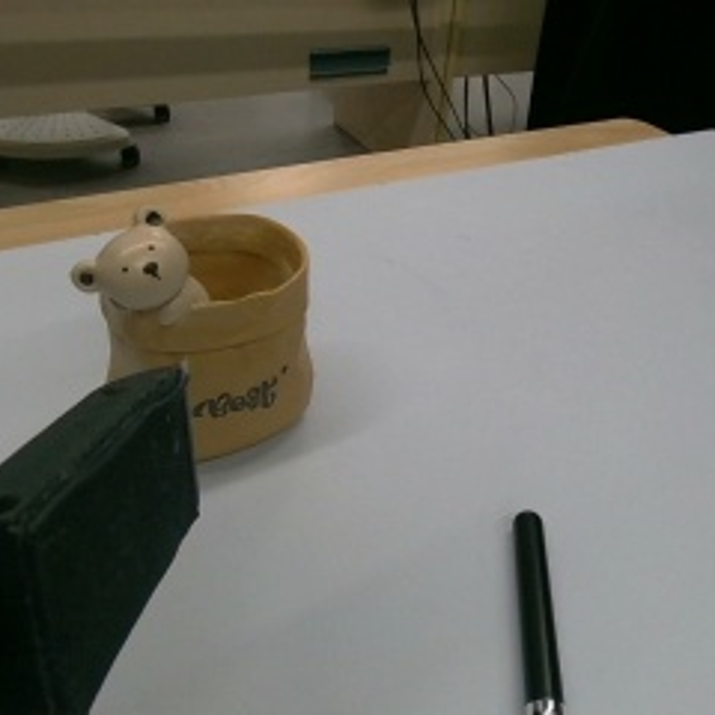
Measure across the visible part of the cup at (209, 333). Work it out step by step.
True size ~ 7.2 cm
Edge pixels: (110, 337), (306, 331)
Size in pixels = sqrt((306 - 110)**2 + (337 - 331)**2) = 196 px
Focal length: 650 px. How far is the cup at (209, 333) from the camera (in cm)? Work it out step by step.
Distance = focal length * true size / size in pixels = 650 * 7.2 / 196 = 23.9 cm
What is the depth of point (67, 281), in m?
0.35
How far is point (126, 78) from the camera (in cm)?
131.4
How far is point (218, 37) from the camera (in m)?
1.35
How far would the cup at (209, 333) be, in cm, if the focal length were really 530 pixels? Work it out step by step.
Distance = focal length * true size / size in pixels = 530 * 7.2 / 196 = 19.5 cm
